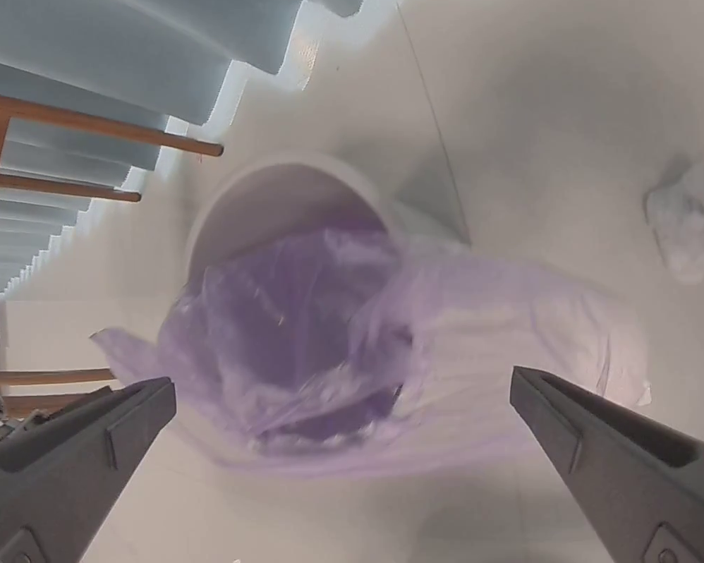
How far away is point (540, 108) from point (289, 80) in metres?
0.396

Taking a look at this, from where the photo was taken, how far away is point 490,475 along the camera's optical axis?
0.408m

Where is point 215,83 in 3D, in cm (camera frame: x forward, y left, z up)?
(58.4, 25.8, 35.9)

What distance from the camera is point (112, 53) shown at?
0.419m

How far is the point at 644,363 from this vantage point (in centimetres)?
31.4

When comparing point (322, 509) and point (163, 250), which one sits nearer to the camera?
point (322, 509)

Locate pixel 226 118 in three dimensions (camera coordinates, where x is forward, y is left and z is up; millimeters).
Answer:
(625, 243, 303)

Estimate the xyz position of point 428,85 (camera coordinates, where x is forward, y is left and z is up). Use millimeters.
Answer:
(415, -100, 247)

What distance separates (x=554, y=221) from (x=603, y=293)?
0.091 m

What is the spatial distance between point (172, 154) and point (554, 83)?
0.751 m

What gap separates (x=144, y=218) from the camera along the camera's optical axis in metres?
0.794

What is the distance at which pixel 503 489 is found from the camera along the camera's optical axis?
399 mm

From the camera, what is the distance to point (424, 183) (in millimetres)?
432

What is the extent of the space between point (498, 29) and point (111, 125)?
56.9 cm

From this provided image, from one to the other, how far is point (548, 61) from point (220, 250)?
408 mm

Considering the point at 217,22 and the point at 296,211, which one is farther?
the point at 217,22

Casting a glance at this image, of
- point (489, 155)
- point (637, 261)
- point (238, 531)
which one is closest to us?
point (637, 261)

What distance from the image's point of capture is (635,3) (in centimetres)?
26.7

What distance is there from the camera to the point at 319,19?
1.630ft

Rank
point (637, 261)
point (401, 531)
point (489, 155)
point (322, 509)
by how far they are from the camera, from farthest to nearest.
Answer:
1. point (322, 509)
2. point (401, 531)
3. point (489, 155)
4. point (637, 261)

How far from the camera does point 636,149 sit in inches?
11.82

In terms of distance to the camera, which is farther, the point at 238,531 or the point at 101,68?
the point at 238,531

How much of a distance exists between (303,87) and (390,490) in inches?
24.06
